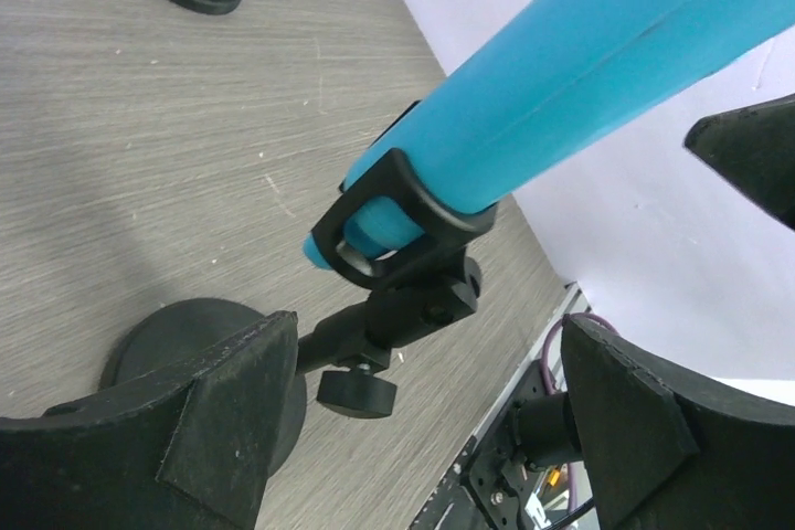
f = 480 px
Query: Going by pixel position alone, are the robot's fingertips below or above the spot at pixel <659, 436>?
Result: above
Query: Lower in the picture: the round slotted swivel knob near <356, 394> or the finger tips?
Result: the round slotted swivel knob near <356, 394>
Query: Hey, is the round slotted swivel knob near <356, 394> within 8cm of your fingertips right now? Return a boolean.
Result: true
